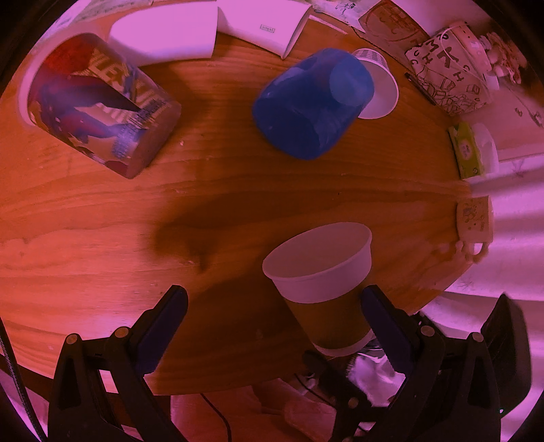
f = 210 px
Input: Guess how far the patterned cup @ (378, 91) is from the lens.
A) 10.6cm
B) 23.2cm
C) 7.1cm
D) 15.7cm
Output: D
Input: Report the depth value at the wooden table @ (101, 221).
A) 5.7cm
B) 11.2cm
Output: B
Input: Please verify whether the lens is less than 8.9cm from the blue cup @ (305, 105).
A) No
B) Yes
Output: A
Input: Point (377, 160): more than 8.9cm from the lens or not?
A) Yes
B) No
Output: A
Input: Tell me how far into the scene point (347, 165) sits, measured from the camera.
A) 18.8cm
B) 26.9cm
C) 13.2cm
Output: A
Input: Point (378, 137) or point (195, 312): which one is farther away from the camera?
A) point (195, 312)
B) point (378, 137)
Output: B
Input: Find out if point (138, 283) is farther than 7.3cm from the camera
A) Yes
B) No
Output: A
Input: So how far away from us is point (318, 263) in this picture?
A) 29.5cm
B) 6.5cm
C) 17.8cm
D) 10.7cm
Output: D
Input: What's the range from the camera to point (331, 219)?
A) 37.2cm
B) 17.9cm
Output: B
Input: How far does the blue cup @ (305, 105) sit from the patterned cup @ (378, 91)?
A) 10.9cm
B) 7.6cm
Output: A
